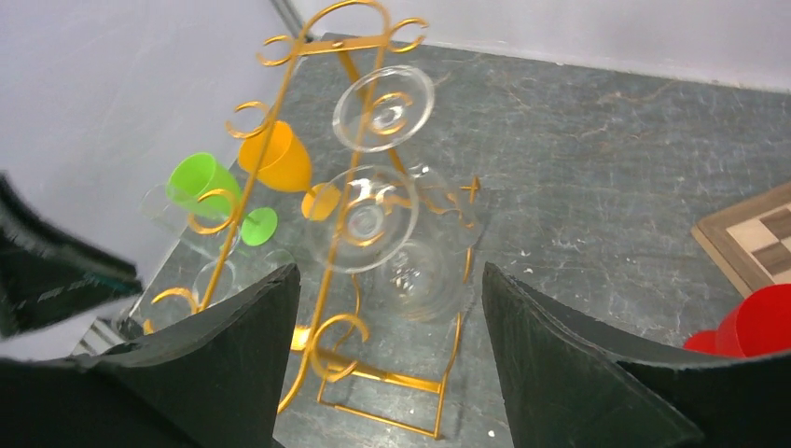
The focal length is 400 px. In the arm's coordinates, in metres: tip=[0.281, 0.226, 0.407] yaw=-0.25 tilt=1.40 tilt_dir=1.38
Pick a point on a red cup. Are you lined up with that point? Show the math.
Red cup: pixel (754, 331)
Spot straight below the gripper: (502, 390)
Gap right in the image: about 0.208 m
Gap up in the image: about 0.020 m
Image right, in the arm's axes = (cos(yaw), sin(yaw)) = (cos(-0.25), sin(-0.25)) = (0.969, -0.247)
Image up, in the arm's axes = (-sin(yaw), cos(yaw)) = (0.247, 0.969)
Move = gap right * image right + gap up * image up = 0.208 * (0.969, -0.247) + 0.020 * (0.247, 0.969) = (0.206, -0.032) m
Goal = tip + move = (0.281, 0.226) + (0.206, -0.032) = (0.487, 0.194) m
Length of the move = sqrt(0.206^2 + (-0.032)^2) = 0.208 m
Lined up (within 0.02 m)? 0.208 >= 0.02, so no
